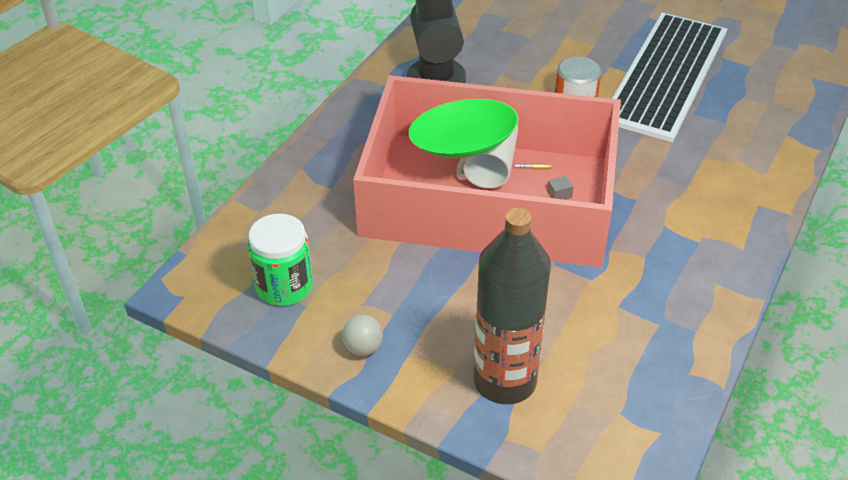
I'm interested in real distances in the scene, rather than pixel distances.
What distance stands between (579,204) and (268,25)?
195.8 cm

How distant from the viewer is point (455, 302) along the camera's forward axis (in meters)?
1.541

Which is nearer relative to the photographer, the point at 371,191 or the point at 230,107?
the point at 371,191

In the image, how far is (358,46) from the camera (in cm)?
315.3

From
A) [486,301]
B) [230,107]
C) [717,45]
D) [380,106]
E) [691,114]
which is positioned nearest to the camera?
[486,301]

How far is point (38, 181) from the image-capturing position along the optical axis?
2.058 m

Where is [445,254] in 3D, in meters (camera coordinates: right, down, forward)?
(0.033, 0.022, 1.610)

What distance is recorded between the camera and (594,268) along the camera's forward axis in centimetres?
158.7

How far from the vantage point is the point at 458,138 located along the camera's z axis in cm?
166.2

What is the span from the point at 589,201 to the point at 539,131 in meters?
0.151

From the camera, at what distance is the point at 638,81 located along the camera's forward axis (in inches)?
74.21

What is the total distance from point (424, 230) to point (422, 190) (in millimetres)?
83

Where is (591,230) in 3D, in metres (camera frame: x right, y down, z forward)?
(0.246, -0.014, 1.538)

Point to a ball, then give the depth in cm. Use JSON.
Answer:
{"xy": [362, 335], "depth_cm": 143.4}

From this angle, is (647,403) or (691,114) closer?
(647,403)

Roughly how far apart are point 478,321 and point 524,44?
0.823 m

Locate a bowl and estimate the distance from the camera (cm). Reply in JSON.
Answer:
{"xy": [463, 127], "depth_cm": 168.9}

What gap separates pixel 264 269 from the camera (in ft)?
4.859

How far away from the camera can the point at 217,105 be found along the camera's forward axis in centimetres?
295.7
